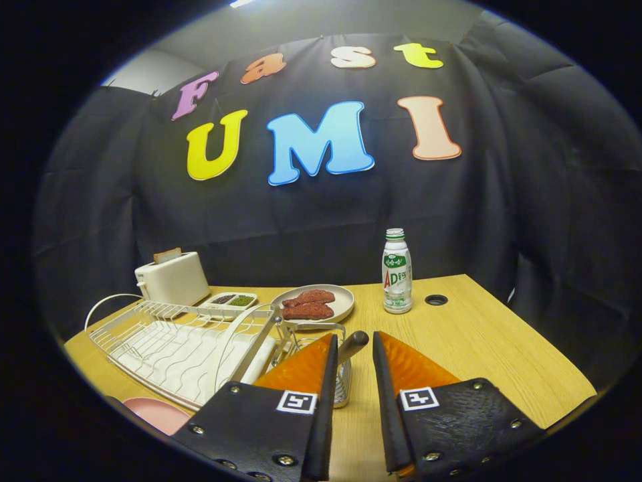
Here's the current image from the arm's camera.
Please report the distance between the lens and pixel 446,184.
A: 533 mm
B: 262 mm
A
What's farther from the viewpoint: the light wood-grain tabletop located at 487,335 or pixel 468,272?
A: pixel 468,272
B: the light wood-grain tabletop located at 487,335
A
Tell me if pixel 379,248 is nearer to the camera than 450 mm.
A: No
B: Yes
A
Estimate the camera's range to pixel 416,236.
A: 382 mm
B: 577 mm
B
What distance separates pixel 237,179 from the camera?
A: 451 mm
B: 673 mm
B
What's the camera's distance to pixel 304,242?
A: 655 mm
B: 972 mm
A
